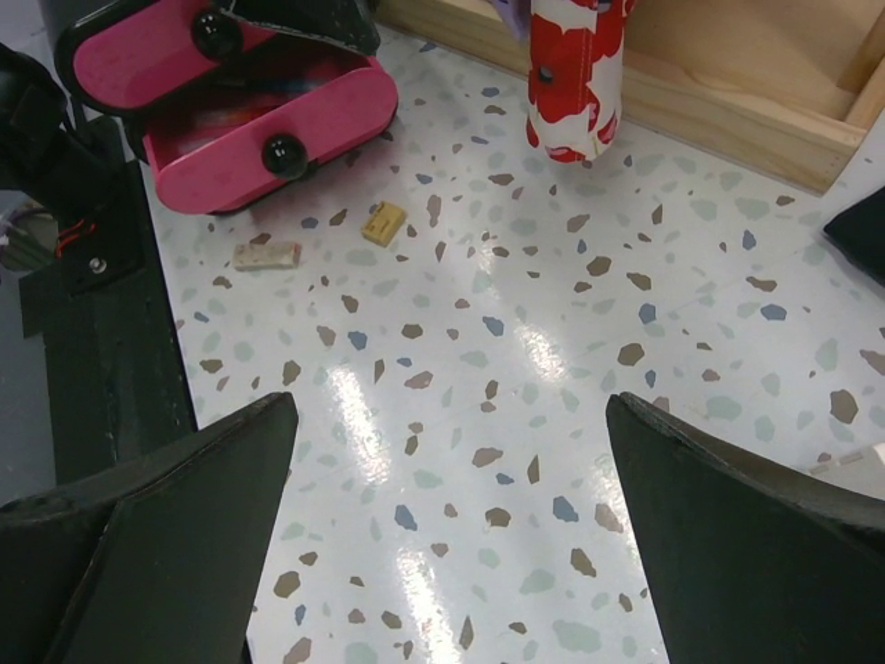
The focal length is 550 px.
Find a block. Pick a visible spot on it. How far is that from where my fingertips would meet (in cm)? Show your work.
Where the fingertips would meet: at (448, 406), depth ~ 14.9 cm
Block: at (389, 217), depth ~ 43.2 cm
Forward = object depth - fingertip depth = 43.2 - 14.9 = 28.3 cm
Right of the fingertips ~ -4.9 cm
Down from the fingertips ~ -11.5 cm
Straight-line distance = sqrt(forward**2 + right**2 + down**2) = sqrt(28.3**2 + (-4.9)**2 + (-11.5)**2) = 30.9 cm
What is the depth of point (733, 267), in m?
0.378
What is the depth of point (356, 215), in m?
0.454
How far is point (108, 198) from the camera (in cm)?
49.2
